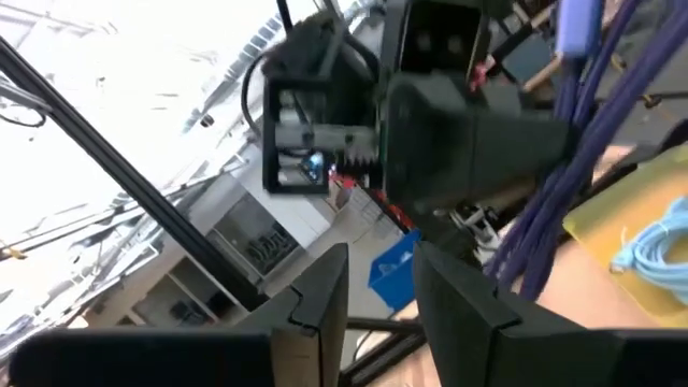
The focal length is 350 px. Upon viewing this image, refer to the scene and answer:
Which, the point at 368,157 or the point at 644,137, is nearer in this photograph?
the point at 368,157

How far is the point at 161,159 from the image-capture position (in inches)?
173.32

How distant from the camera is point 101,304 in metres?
4.696

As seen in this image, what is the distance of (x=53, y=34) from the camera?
2.442 metres

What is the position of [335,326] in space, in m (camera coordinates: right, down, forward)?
(-0.002, 0.028, 0.075)

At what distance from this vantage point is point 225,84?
13.932ft

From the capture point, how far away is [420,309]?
97 mm

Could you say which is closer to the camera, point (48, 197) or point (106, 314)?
point (48, 197)

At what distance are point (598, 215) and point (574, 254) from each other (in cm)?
7.6

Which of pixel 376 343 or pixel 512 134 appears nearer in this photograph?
pixel 512 134

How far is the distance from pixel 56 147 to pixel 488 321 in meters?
4.059

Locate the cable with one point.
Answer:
[574, 161]

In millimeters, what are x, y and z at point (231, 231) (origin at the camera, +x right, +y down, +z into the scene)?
(-1695, 540, 5183)

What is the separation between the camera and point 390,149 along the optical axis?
158mm

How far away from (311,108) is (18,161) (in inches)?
151.68

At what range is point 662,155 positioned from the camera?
1.687 feet

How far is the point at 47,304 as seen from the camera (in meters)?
4.226

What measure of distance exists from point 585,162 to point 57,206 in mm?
4625
